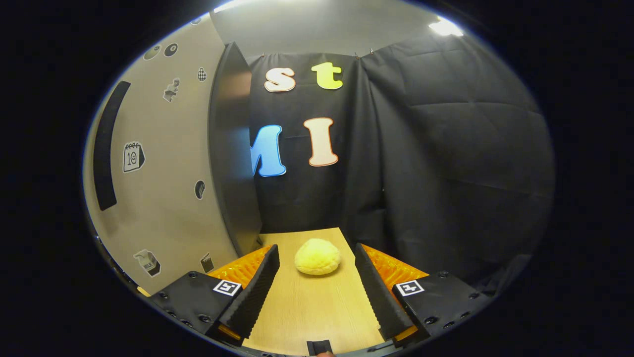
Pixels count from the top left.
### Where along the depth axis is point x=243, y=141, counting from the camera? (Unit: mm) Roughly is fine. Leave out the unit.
568

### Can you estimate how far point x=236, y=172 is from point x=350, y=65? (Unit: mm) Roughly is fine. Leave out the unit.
1094

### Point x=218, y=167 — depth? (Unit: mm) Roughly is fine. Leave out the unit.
343

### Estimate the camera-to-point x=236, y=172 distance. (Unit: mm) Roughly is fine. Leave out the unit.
472

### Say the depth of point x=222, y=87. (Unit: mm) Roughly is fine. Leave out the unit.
313

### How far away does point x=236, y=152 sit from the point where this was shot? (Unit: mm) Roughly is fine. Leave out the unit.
480

